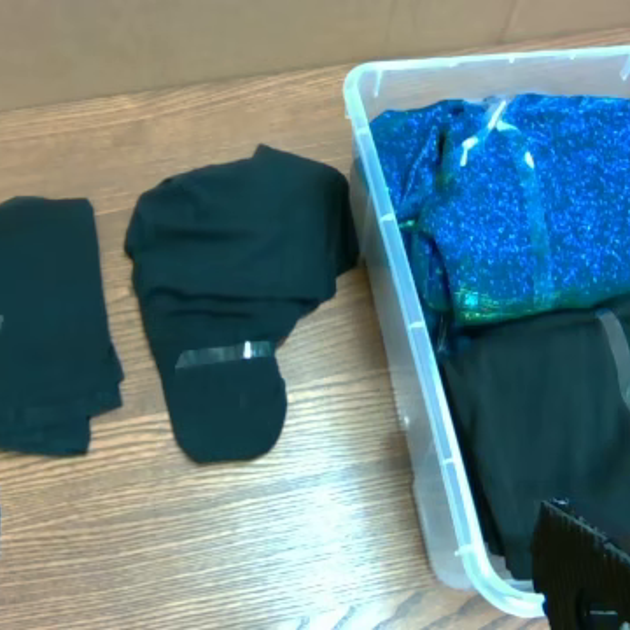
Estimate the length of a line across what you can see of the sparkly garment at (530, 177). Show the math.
Real span ~ 15.3 cm
Edge pixels: (517, 97), (552, 308)
Span in the image = sqrt((552 - 517)**2 + (308 - 97)**2) = 214 px
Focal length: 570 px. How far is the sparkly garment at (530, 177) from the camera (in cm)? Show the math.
Distance = focal length * real span / span in the image = 570 * 15.3 / 214 = 40.8 cm
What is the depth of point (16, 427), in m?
0.43
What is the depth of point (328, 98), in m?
0.62
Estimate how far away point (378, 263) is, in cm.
44.9
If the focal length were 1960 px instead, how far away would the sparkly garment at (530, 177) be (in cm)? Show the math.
Distance = focal length * real span / span in the image = 1960 * 15.3 / 214 = 140.1 cm
